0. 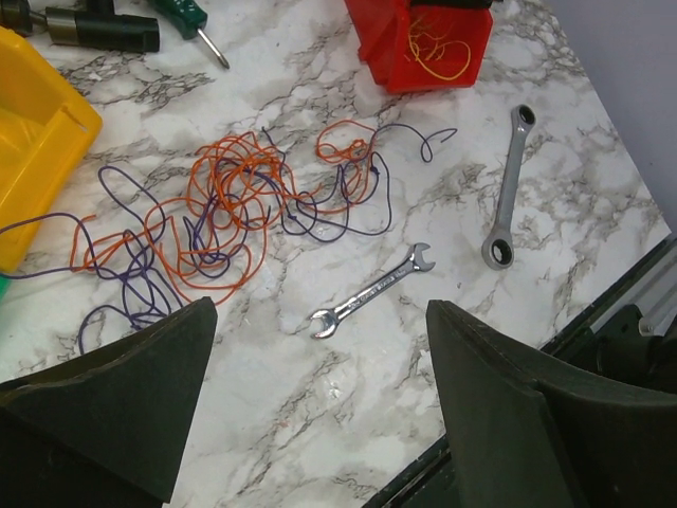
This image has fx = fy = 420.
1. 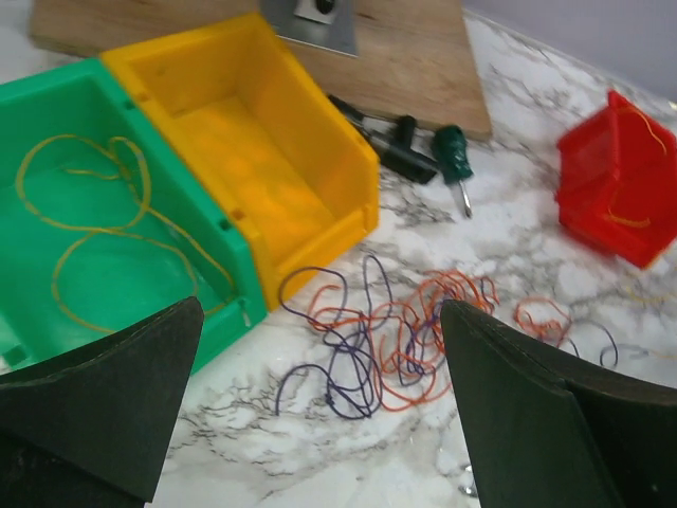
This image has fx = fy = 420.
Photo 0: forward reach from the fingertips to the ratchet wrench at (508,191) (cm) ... 28.7
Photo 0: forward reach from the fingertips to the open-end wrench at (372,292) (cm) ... 13.6
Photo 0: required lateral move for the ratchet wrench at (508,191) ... right
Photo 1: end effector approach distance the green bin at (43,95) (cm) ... 12.8
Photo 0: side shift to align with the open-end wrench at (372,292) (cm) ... 3.5 right
